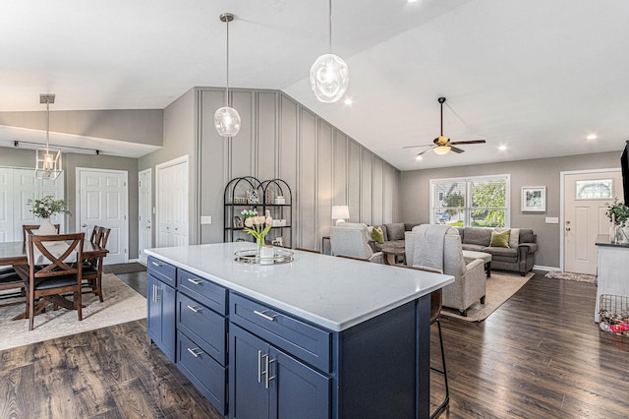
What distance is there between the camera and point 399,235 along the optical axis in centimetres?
806

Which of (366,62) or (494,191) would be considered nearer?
(366,62)

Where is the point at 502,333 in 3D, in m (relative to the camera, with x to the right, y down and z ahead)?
(1.90, 1.25, 3.23)

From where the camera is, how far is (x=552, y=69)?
4.01m

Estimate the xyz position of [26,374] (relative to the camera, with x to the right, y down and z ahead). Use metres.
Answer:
(-2.18, 1.24, 2.41)

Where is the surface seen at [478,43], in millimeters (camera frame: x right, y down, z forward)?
(1950, -1973, 3814)

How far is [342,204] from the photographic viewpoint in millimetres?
6918

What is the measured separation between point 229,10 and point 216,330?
272cm

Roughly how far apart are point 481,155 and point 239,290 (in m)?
6.82

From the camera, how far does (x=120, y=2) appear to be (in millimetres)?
2408

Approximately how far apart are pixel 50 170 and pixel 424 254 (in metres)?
5.10

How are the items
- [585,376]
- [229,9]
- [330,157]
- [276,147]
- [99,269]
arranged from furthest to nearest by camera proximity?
[330,157] → [276,147] → [99,269] → [229,9] → [585,376]

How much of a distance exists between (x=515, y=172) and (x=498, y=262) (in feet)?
6.76

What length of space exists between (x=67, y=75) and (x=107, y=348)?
2.95 metres

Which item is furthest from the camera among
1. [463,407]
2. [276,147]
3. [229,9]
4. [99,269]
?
[276,147]

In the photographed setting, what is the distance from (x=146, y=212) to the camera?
260 inches

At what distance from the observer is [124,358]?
106 inches

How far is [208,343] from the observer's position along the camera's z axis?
74.7 inches

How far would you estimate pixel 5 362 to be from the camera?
8.46ft

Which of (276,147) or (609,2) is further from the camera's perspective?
(276,147)

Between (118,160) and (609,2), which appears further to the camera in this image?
(118,160)

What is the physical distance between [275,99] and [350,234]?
2.73m

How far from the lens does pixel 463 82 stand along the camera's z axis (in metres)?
4.57
